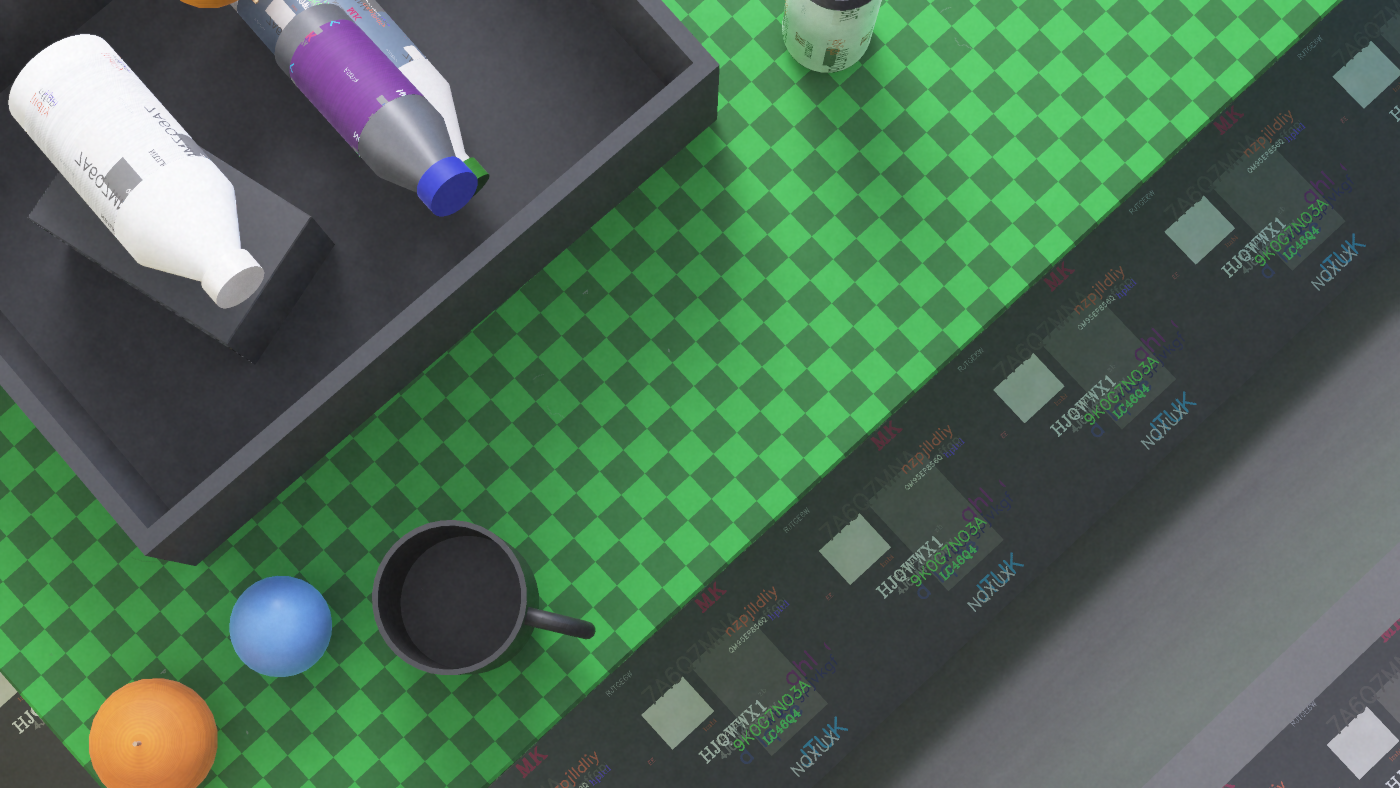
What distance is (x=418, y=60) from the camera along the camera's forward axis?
1.26 meters

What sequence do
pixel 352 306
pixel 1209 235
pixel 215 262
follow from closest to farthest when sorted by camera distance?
pixel 215 262 < pixel 352 306 < pixel 1209 235

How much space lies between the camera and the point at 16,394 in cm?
117.2

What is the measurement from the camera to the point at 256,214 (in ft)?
4.00

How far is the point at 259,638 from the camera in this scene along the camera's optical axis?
1221mm

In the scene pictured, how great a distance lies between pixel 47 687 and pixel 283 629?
0.16m

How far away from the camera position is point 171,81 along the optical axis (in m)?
1.31

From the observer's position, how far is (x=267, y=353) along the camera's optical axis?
1.29m

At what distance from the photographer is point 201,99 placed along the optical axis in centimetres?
131.1

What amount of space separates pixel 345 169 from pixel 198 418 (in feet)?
0.55

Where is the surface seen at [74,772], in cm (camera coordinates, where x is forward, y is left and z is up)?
(188.4, 53.0, -32.1)

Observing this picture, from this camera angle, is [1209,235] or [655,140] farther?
[1209,235]

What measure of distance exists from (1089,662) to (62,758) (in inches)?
40.50

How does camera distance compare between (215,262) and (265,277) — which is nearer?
(215,262)

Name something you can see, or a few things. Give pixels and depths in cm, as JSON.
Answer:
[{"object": "mug", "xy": [460, 600], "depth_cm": 127.5}]

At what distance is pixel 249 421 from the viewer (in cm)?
128.8

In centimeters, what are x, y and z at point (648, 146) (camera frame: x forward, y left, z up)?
(123.5, 2.9, 13.8)

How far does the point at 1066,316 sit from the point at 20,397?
3.359 ft
